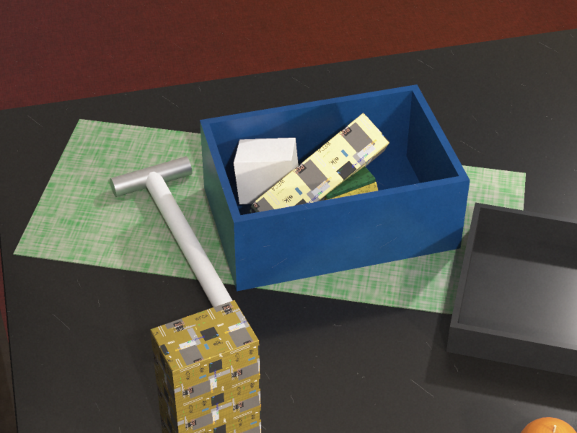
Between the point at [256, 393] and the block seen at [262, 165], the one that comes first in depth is the point at [256, 393].
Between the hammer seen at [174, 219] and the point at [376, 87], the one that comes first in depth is the hammer seen at [174, 219].
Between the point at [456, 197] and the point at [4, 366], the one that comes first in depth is the point at [456, 197].
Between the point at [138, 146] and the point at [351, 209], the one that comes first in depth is the point at [351, 209].
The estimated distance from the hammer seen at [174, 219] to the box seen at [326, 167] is 0.21 meters.
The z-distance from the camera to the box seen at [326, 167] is 1.53 meters.
